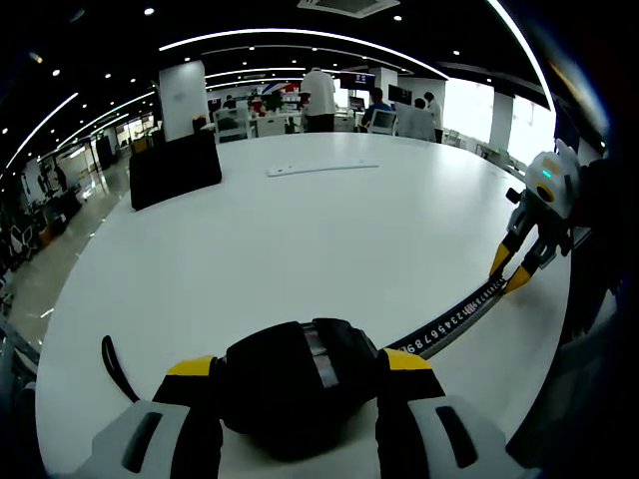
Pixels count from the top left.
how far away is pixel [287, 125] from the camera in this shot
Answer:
about 114.7 inches
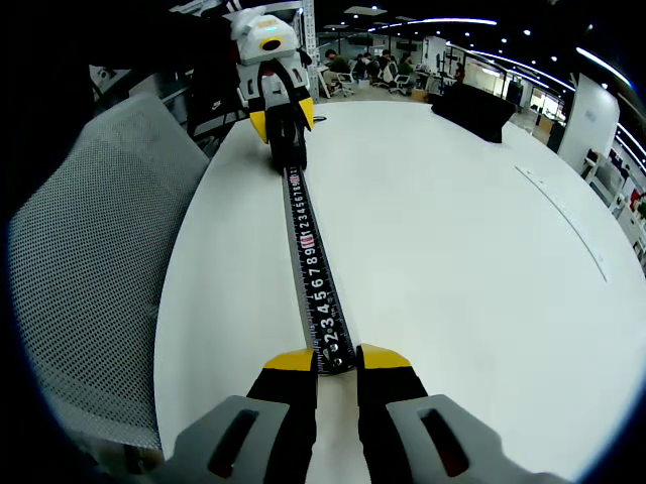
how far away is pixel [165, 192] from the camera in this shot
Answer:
about 8.8 inches
